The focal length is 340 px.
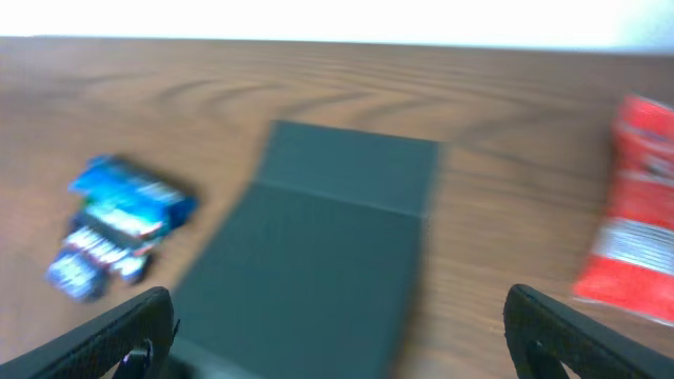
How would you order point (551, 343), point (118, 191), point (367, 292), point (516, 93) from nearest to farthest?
point (551, 343) < point (367, 292) < point (516, 93) < point (118, 191)

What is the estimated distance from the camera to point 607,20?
30.1 cm

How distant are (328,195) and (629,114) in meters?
0.278

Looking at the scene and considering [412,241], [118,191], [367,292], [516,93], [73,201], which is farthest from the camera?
[73,201]

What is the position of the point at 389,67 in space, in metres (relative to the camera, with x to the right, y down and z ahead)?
(0.061, -0.134, 0.380)

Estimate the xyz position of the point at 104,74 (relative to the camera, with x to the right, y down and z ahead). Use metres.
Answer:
(-0.357, -0.177, 0.527)

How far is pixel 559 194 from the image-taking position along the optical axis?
29.4cm

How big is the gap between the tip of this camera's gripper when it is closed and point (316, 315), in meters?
0.190

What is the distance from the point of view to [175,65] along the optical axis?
0.485 meters

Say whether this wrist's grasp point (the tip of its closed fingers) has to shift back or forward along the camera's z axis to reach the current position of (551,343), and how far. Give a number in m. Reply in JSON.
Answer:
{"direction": "back", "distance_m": 0.024}

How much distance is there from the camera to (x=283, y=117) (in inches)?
15.85

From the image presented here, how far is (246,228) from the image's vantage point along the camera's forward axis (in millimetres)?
342

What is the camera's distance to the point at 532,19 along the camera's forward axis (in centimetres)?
32.2

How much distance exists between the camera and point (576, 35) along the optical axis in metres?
0.321

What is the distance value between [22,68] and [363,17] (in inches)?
24.52

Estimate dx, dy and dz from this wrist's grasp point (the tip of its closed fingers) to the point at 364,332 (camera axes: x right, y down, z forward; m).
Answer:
(0.024, 0.074, 0.163)

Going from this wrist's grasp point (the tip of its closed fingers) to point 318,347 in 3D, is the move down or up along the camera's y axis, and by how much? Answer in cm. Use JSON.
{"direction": "down", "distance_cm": 8.5}

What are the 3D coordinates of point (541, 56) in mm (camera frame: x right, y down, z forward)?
(205, -129, 333)

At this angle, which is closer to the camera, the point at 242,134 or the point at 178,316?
the point at 178,316

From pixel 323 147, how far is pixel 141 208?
0.211 metres

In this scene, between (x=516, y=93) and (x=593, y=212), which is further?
(x=516, y=93)

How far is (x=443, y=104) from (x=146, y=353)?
33.2 cm

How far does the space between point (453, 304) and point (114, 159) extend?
463mm

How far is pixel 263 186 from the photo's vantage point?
377mm

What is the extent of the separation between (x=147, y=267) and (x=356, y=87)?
12.50 inches

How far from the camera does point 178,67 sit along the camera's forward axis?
1.579ft

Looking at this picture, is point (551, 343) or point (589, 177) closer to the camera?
point (551, 343)
